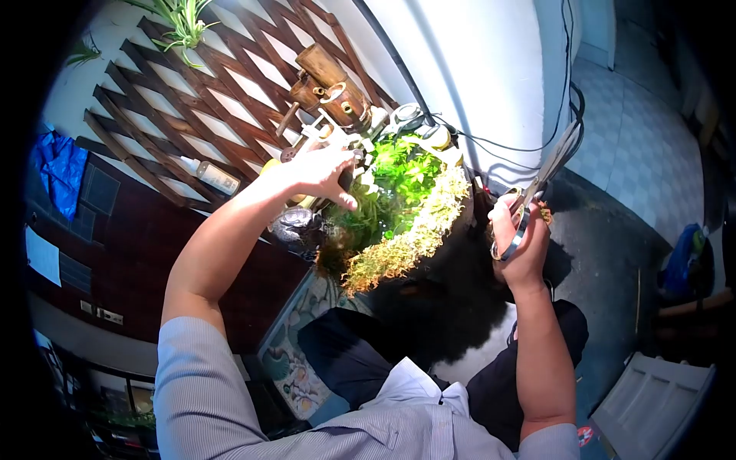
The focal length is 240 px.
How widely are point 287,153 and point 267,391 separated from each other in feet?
4.33

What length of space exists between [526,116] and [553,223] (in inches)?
20.03

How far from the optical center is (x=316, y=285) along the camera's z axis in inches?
45.54

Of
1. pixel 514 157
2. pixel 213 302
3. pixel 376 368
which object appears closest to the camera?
pixel 213 302

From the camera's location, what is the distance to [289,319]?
1.19 m

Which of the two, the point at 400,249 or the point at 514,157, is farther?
the point at 514,157

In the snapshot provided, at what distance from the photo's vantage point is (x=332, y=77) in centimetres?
43.7

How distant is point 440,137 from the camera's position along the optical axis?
0.43 metres

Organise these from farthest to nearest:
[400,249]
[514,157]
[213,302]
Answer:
[514,157] > [400,249] > [213,302]

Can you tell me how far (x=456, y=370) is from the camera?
72.4cm

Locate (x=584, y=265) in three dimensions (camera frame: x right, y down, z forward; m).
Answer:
(0.717, 0.108, 0.600)

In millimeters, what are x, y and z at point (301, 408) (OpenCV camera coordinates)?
(-434, 939, 965)

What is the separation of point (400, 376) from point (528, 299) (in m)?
0.37

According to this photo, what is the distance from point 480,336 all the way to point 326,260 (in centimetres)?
60.4

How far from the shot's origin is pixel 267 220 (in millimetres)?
279

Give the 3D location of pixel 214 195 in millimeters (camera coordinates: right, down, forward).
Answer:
(-406, -94, 461)

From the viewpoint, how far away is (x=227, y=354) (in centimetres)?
18.5

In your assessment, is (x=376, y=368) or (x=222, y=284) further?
(x=376, y=368)

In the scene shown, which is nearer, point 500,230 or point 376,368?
point 500,230

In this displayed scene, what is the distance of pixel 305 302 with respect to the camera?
116.4 centimetres

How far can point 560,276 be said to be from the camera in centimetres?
64.9

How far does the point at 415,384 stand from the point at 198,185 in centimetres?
67.9

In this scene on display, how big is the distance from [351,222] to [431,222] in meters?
0.17
